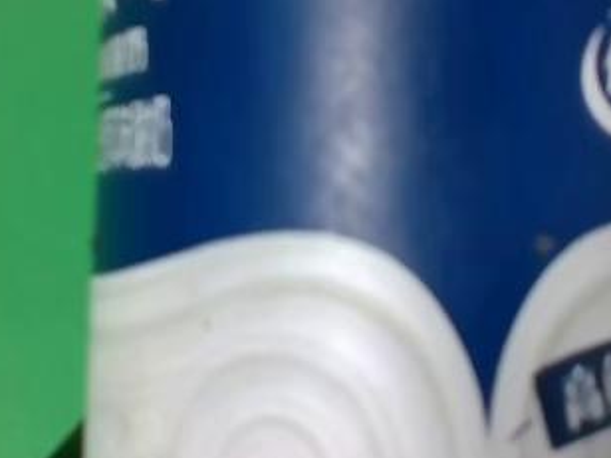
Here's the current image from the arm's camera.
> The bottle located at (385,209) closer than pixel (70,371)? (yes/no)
yes
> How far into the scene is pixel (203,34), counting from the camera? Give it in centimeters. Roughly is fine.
8
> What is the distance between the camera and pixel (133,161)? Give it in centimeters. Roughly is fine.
8
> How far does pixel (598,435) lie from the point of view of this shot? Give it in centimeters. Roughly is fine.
8
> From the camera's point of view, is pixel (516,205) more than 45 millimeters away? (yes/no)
yes
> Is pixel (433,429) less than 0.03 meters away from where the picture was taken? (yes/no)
no
